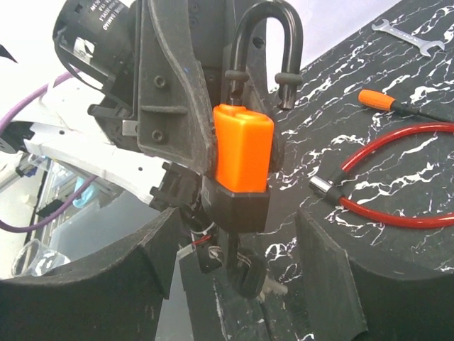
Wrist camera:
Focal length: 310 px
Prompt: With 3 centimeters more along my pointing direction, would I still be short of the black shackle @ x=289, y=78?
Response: No.

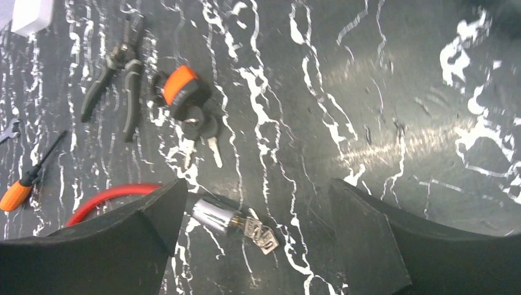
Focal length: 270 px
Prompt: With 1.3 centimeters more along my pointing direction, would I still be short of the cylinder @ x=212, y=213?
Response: Yes.

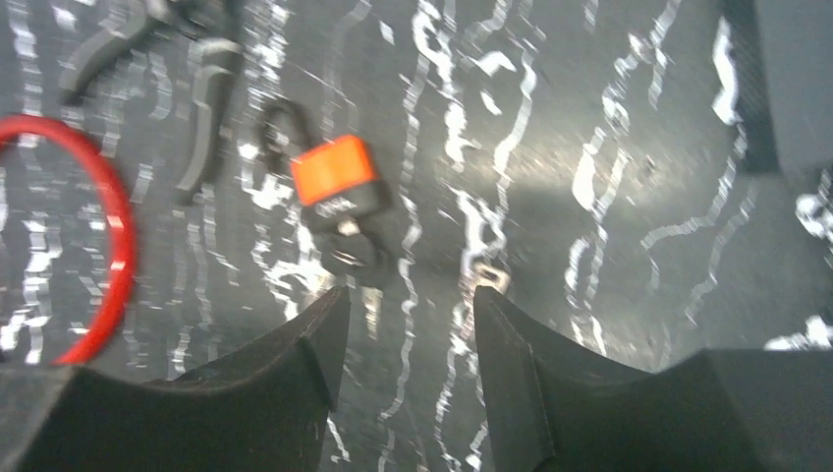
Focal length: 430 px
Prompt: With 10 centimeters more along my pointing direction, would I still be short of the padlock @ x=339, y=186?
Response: No.

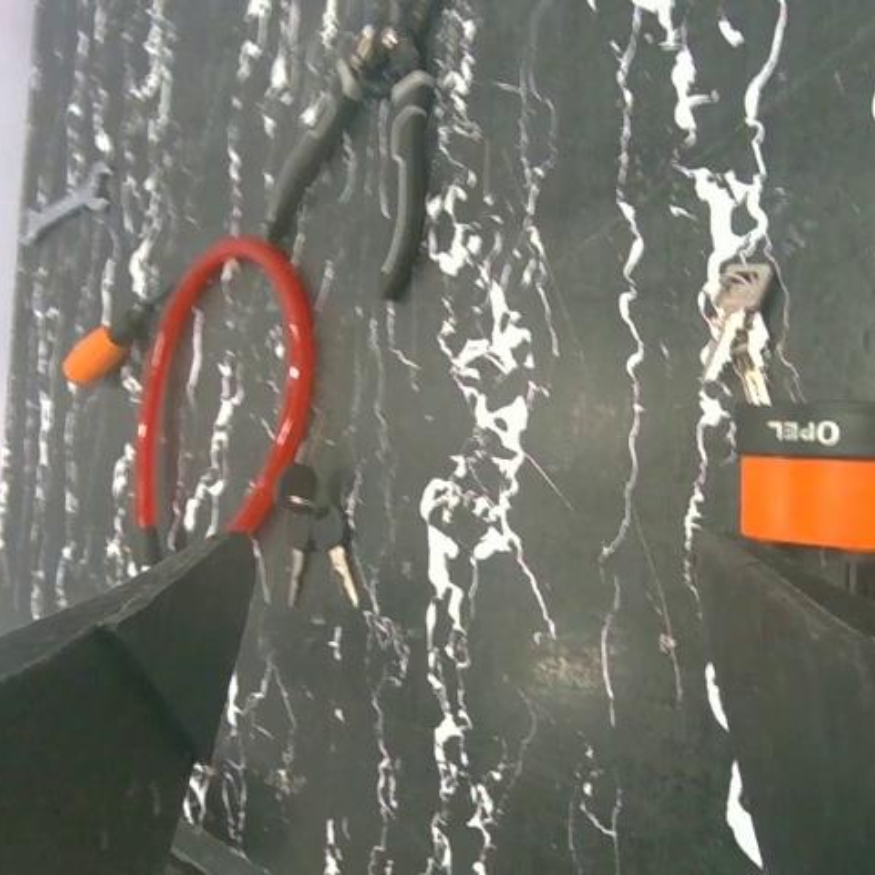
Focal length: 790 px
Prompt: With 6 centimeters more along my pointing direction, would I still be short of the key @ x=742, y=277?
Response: Yes.

